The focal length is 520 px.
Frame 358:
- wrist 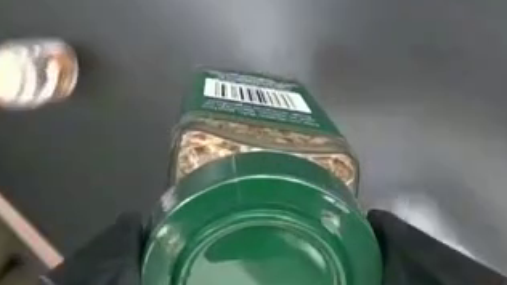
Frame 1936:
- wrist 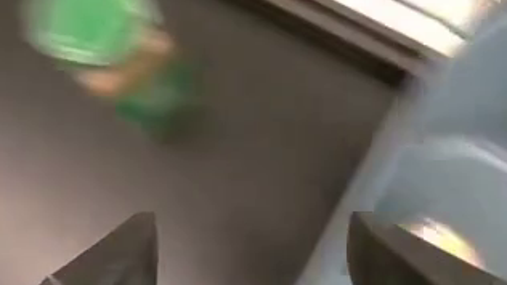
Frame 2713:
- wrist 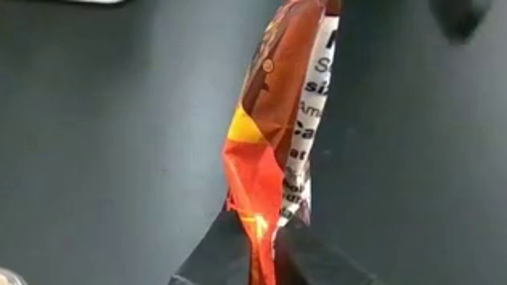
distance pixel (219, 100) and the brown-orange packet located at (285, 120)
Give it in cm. 25.8cm
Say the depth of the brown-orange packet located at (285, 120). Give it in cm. 9.6cm
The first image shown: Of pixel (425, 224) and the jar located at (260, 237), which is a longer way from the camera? Pixel (425, 224)
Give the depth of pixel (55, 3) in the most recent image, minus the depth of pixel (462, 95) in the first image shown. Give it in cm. 7.4cm
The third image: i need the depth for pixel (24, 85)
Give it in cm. 34.2cm
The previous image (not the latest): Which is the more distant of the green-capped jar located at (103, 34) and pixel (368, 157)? Pixel (368, 157)
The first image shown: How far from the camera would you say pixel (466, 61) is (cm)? 32.3cm
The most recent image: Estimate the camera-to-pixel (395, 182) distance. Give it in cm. 32.0cm
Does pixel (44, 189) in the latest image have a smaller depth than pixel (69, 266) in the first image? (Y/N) N
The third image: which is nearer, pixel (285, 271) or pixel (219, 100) Pixel (285, 271)
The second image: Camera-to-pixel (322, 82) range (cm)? 32.3cm
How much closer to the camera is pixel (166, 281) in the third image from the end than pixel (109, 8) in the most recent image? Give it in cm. 31.0cm
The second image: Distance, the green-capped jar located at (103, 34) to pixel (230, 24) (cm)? 13.1cm
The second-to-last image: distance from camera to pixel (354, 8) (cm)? 31.6cm
